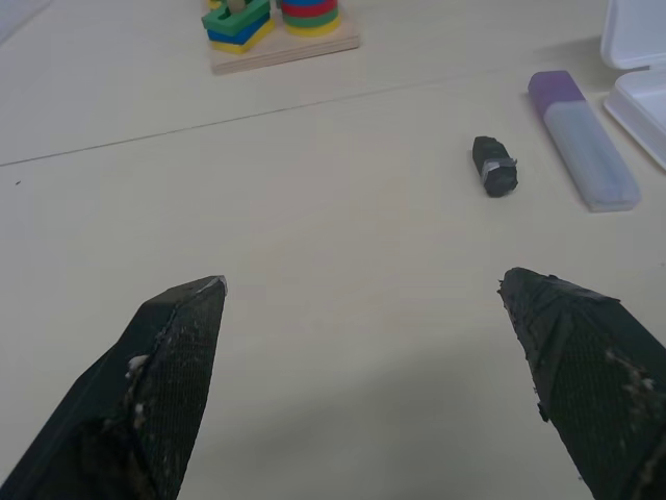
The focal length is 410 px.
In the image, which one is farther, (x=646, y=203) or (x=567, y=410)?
(x=646, y=203)

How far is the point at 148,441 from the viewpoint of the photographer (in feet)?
0.20

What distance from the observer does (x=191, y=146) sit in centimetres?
29.2

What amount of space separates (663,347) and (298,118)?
0.28 metres

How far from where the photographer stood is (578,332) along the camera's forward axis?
7.2cm

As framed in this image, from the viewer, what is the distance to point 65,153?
11.70 inches

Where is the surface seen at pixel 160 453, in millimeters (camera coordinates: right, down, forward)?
(-27, 32, 65)

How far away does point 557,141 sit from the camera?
25.1cm

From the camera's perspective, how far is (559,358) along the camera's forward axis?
0.255 ft

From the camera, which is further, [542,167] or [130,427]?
[542,167]

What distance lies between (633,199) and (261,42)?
29.9 cm

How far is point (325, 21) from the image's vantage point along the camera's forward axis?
0.34 meters

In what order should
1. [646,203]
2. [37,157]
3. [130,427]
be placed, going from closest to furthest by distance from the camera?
[130,427] → [646,203] → [37,157]

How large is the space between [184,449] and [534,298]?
7.6 centimetres

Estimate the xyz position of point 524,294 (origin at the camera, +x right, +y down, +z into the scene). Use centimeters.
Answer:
(4.3, 1.0, 9.2)

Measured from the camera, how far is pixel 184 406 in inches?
2.91

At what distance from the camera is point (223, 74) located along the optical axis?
0.34 metres

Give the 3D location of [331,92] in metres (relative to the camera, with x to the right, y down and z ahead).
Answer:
(-0.001, -0.124, 0.318)

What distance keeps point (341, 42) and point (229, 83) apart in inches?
4.01

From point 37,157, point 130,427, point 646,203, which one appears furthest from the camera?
point 37,157

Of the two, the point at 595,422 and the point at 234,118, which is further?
the point at 234,118

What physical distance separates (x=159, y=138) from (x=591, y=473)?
1.025ft
